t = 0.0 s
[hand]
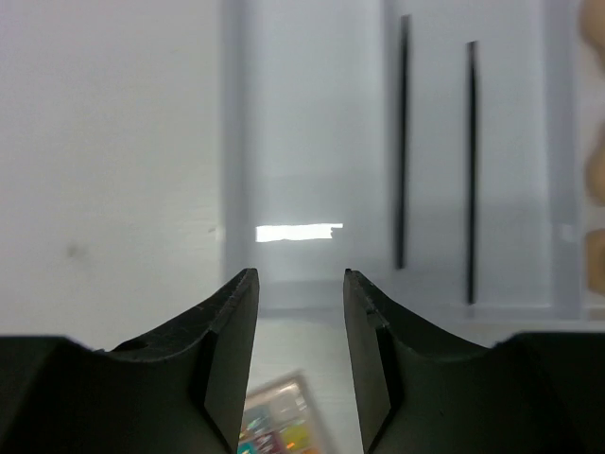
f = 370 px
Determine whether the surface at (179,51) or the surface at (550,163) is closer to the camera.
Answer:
the surface at (550,163)
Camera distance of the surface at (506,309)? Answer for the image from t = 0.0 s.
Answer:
22.8 cm
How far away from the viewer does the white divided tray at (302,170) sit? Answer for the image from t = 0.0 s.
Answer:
24.8 cm
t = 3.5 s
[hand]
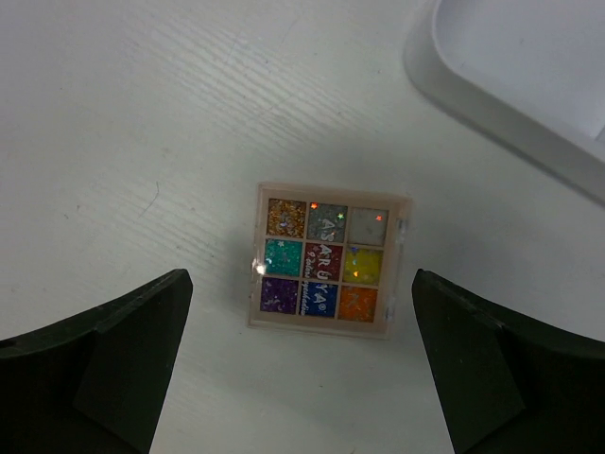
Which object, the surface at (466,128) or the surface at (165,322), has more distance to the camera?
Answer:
the surface at (466,128)
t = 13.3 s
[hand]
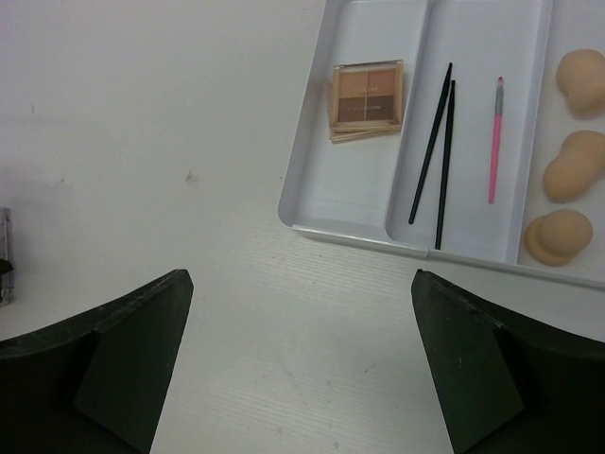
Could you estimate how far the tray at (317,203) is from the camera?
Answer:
36.5 cm
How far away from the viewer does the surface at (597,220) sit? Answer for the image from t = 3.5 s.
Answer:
17.2 cm
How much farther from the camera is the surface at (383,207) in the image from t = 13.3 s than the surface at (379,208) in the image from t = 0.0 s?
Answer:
10.7 cm
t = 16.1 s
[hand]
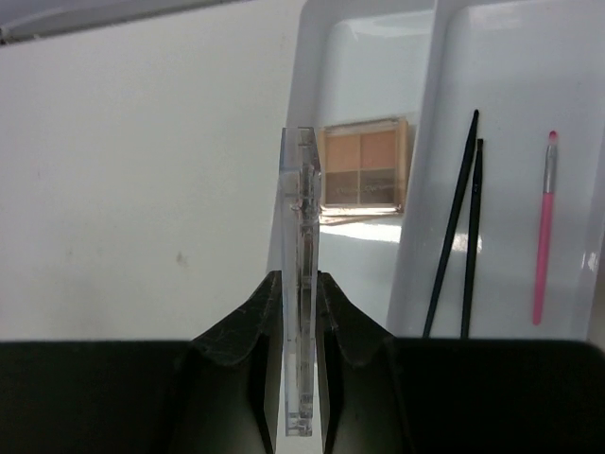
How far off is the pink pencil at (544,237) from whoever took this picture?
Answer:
22.7 cm
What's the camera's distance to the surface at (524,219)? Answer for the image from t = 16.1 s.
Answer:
23.3 cm
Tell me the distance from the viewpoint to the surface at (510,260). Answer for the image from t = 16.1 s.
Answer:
23.6 cm
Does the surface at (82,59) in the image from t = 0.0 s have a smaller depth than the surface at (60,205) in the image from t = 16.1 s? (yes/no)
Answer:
yes
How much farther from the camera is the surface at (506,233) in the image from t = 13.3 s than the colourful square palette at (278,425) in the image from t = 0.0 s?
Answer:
6.3 cm
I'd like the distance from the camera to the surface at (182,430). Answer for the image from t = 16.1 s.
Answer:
3.6 cm
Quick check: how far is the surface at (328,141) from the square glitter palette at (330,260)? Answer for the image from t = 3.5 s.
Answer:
5.6 cm
